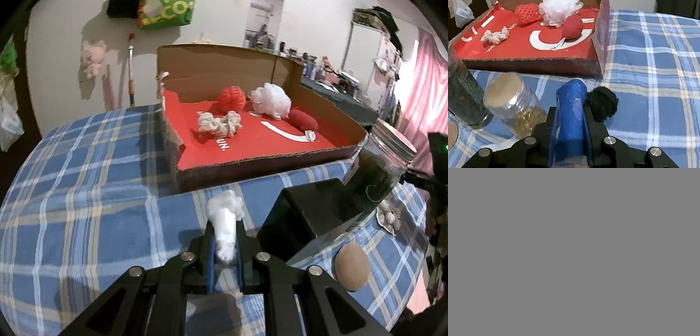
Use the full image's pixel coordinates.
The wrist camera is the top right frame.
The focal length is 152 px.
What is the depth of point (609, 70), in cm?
21.0
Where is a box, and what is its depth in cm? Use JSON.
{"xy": [533, 66], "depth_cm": 21.0}
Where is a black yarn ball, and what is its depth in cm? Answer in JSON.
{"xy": [601, 104], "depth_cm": 14.3}
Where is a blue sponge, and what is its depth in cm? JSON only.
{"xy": [571, 112], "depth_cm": 10.6}
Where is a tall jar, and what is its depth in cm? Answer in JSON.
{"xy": [452, 85], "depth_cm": 13.2}
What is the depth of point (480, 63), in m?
0.25
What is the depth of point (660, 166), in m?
0.05
